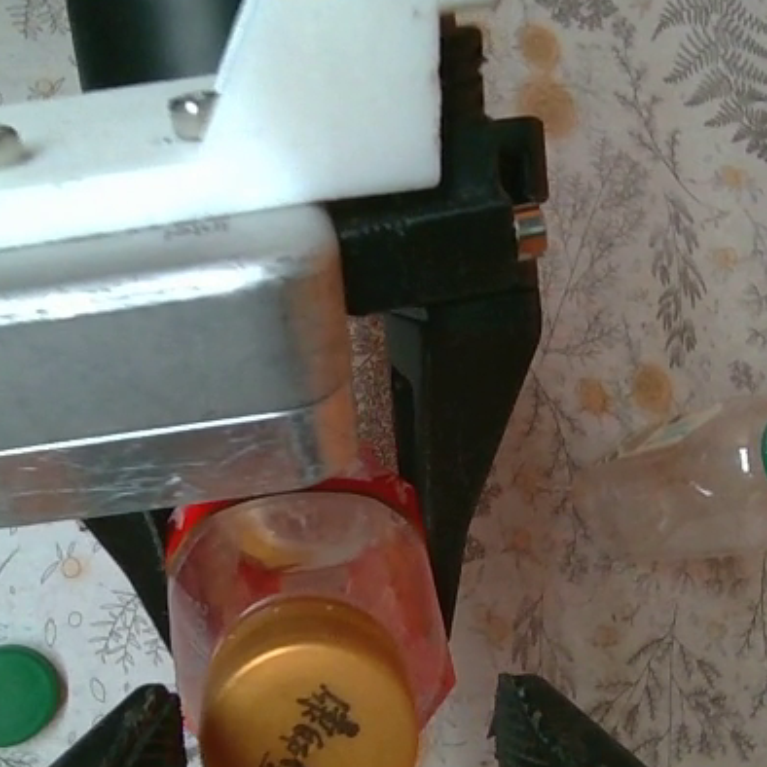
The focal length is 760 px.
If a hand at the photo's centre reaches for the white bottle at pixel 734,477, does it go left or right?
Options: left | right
right
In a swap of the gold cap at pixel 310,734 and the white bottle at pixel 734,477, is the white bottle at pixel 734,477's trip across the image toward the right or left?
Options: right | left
left
